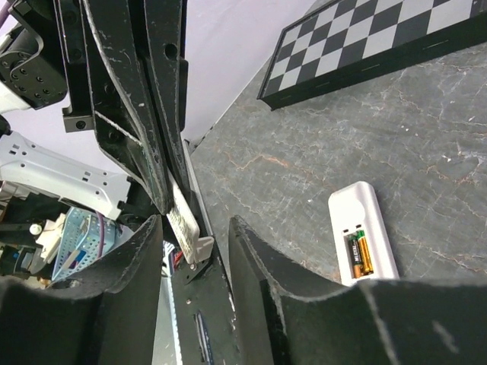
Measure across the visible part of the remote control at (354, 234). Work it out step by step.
Physical size ≈ 4.8 cm
Endpoints: (334, 238), (385, 228)
Apparent size = √((385 − 334)² + (238 − 228)²) = 52 px
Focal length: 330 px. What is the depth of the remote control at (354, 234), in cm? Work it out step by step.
Depth = focal length × physical size ÷ apparent size = 330 × 4.8 ÷ 52 = 30.5 cm
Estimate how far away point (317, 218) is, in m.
0.391
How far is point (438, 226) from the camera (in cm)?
28.2
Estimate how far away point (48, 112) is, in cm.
73.4
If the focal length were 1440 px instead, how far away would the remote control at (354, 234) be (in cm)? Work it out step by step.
Depth = focal length × physical size ÷ apparent size = 1440 × 4.8 ÷ 52 = 132.9 cm
